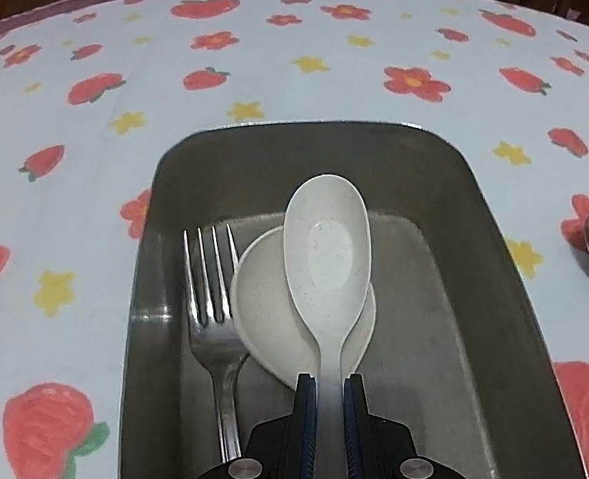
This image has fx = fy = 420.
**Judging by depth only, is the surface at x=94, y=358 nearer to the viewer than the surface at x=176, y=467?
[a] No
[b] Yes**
[a] No

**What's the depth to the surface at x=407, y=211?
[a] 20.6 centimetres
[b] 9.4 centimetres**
[a] 20.6 centimetres

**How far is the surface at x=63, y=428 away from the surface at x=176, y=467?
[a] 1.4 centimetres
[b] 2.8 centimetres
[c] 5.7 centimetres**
[c] 5.7 centimetres

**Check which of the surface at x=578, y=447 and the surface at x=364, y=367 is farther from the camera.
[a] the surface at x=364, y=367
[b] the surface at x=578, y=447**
[a] the surface at x=364, y=367

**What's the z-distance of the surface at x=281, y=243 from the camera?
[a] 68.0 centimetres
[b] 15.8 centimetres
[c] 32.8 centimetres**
[b] 15.8 centimetres

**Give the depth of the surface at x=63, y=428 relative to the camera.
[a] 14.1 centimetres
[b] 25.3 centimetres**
[a] 14.1 centimetres

